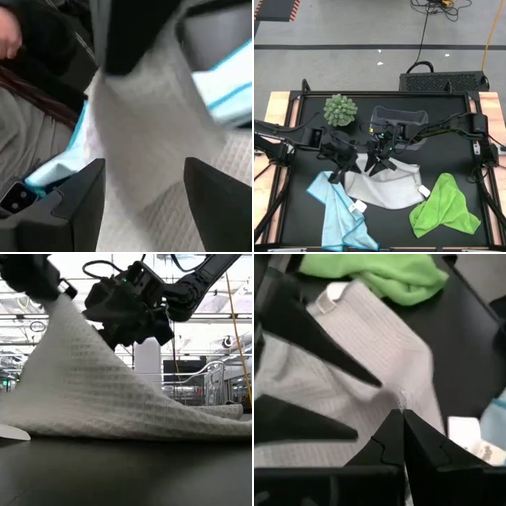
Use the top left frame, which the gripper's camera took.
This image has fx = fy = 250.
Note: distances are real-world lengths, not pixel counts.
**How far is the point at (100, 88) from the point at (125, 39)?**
About 2.4 centimetres, straight-line.

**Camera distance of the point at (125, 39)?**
Maybe 9.2 centimetres.

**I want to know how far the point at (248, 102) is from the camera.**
It's roughly 24.5 centimetres from the lens.

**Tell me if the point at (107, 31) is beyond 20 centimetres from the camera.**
no

